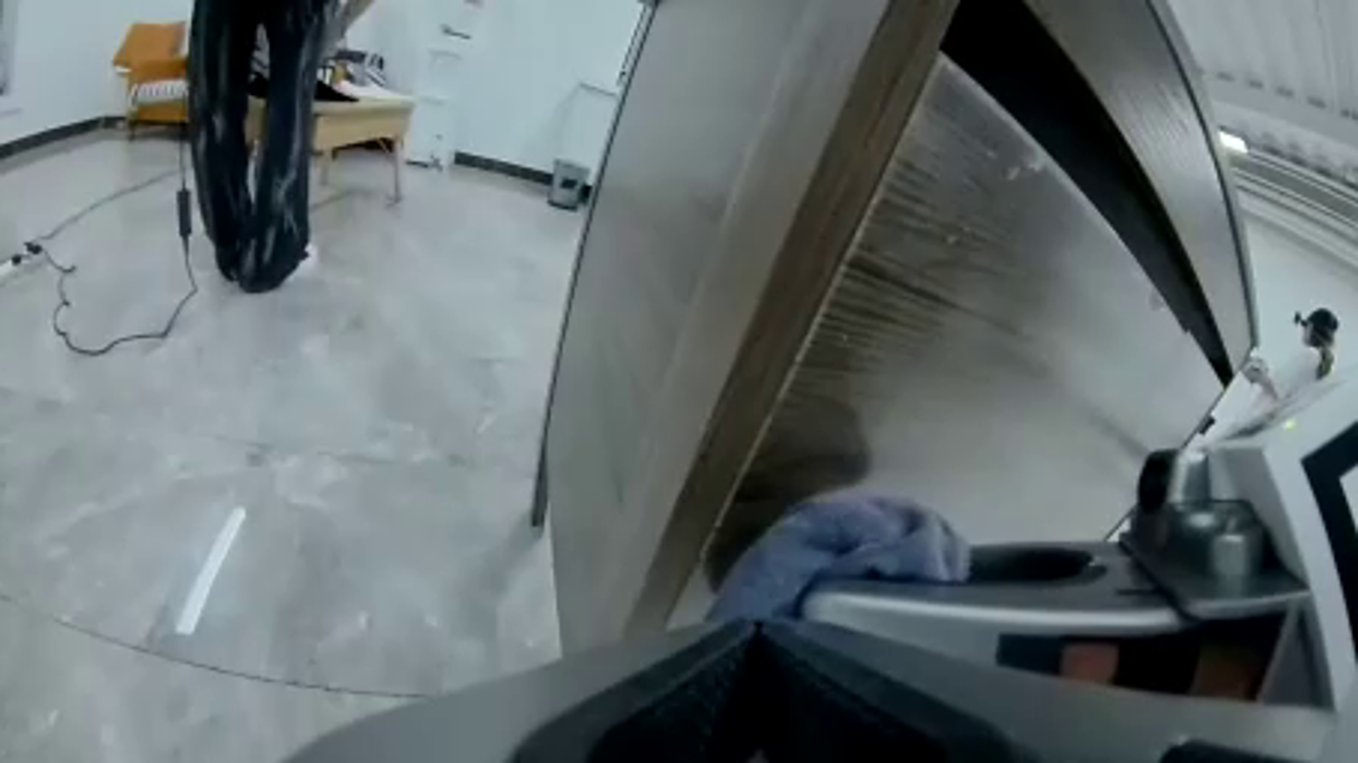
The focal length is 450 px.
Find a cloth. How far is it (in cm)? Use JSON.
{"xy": [853, 537], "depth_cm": 13.9}
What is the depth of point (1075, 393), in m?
0.23
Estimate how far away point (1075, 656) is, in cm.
8.3
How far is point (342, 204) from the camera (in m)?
1.45
